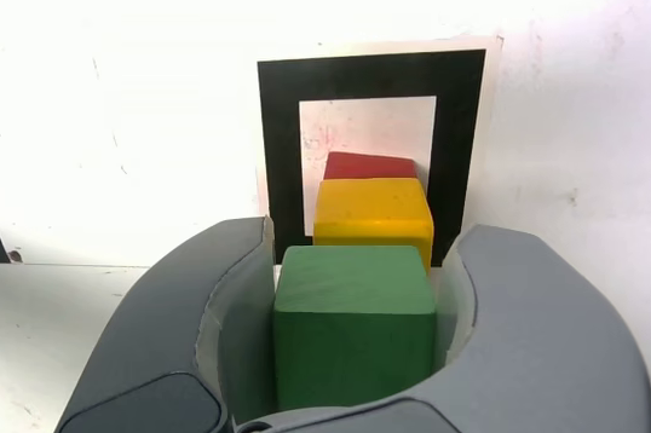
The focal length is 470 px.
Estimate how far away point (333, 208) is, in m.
0.172
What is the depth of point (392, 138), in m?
0.221
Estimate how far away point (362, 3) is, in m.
0.194
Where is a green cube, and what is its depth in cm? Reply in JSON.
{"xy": [352, 323], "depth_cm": 11.0}
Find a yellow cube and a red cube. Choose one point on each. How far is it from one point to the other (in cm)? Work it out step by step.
Yellow cube: pixel (372, 224), depth ≈ 16.1 cm
Red cube: pixel (369, 166), depth ≈ 21.9 cm
Offset in the image plane ≈ 3.4 cm
Depth offset = 21.9 - 16.1 = 5.8 cm
Distance = √(offset in the image plane² + depth offset²) = √(3.4² + 5.8²) = 6.7 cm
